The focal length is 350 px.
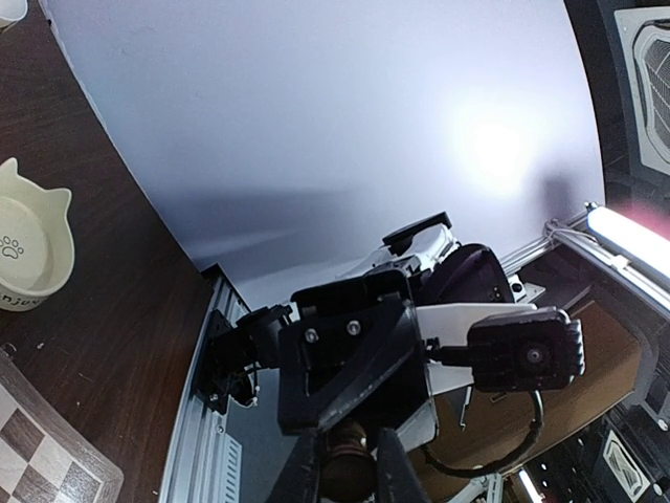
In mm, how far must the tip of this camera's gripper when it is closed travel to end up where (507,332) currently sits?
94

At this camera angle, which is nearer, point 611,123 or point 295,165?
point 295,165

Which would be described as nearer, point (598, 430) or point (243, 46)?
point (243, 46)

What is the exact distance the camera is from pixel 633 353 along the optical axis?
1.69 m

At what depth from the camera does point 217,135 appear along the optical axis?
1.900 feet

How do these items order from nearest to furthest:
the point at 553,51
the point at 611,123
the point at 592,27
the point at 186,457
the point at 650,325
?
the point at 186,457 → the point at 650,325 → the point at 553,51 → the point at 592,27 → the point at 611,123

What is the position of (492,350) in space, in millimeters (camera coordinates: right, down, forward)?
(70, 42, 153)

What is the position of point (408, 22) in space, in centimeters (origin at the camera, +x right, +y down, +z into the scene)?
(11.5, -43.0, 52.8)

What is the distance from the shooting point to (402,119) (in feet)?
2.02

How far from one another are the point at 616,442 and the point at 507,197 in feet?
11.12

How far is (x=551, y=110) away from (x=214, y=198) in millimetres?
725

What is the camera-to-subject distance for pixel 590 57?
4.626ft

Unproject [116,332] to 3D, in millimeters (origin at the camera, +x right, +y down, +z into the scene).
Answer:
(-266, 82, 347)

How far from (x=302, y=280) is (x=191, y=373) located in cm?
34.7

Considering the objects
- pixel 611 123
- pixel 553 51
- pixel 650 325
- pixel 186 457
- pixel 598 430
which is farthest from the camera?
pixel 598 430

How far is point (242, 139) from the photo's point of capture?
0.59 meters

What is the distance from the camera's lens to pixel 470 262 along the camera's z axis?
0.778 feet

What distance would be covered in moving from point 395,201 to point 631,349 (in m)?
2.08

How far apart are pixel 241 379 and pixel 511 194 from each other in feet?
2.16

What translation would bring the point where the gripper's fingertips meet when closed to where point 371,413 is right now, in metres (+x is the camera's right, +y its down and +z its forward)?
(0.011, 0.018, 0.062)

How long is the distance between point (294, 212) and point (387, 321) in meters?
0.54

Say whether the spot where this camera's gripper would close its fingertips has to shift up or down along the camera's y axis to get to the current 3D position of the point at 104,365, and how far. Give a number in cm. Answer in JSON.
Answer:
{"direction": "down", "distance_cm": 5.7}

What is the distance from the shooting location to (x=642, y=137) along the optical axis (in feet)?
4.54

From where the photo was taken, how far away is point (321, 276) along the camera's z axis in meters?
0.75

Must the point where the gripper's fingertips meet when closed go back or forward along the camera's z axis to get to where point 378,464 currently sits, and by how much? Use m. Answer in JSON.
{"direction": "back", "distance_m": 0.021}

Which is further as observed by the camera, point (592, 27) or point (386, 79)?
point (592, 27)

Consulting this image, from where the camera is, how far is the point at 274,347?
0.47 metres
